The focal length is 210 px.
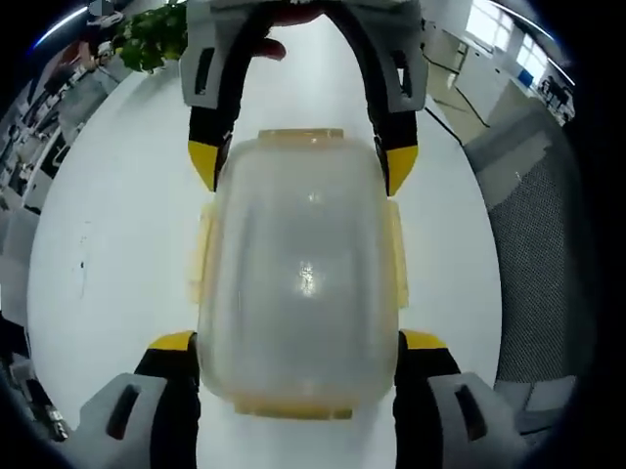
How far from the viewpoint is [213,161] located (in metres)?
0.116

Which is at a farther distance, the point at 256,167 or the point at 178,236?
the point at 178,236

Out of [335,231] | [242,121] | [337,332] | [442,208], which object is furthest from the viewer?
[242,121]

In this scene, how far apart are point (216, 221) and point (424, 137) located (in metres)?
0.267

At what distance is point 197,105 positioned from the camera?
85 mm

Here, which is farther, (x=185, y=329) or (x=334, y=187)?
(x=185, y=329)

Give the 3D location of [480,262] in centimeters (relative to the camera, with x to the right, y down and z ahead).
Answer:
(18.5, 2.7, 16.2)

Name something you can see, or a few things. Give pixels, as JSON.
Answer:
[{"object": "clear plastic food container", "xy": [298, 283]}, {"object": "white table", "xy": [108, 244]}, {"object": "yellow latch", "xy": [202, 256]}]

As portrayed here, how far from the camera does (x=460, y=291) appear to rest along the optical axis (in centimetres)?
15.6

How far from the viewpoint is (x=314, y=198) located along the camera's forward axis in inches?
4.87

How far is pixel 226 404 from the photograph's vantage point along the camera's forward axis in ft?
0.443

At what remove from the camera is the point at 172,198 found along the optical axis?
20.9 cm

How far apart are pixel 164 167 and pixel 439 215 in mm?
350

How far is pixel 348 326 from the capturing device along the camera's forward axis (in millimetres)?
99

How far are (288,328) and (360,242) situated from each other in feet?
0.201

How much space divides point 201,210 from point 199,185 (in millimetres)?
36

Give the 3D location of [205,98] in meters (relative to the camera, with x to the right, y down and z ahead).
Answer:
(-0.054, -0.074, 0.082)

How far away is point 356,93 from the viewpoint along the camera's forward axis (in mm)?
263
